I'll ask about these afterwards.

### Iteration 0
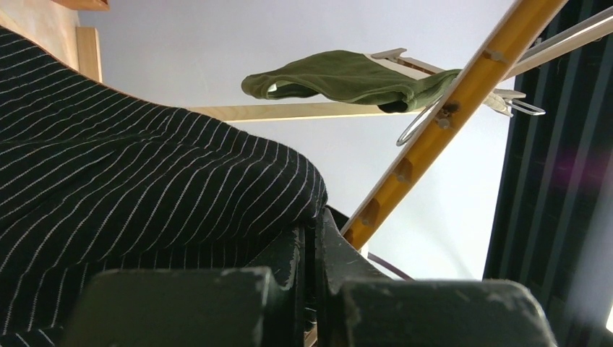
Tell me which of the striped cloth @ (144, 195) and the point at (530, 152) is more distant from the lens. point at (530, 152)
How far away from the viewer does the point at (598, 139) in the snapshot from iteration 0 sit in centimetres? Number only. 120
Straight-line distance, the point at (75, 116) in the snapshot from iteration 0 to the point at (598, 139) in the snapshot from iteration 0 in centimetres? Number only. 162

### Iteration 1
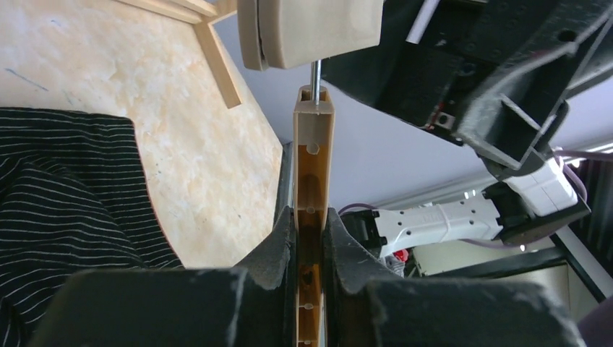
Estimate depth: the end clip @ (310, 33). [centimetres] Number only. 10
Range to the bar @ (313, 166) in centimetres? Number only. 11
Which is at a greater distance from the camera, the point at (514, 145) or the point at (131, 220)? point at (131, 220)
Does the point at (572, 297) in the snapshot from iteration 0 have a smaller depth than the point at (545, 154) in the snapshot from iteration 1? No.
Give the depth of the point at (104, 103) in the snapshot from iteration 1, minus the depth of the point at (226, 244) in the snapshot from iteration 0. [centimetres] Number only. 14
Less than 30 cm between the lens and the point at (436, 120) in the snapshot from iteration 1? Yes.
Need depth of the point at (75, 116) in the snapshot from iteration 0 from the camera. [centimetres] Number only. 14
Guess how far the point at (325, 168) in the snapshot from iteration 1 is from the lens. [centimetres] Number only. 11
